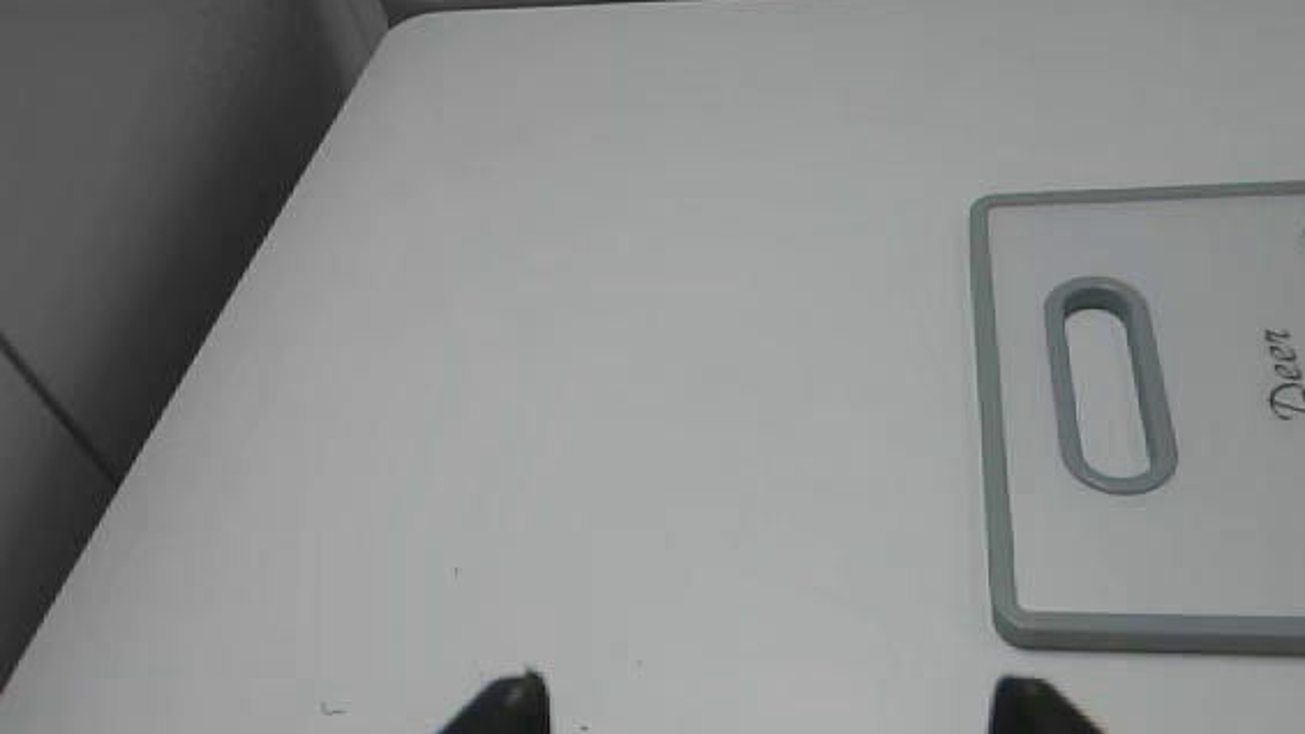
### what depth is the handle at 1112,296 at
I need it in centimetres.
47.5cm.

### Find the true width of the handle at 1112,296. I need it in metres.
0.042m.

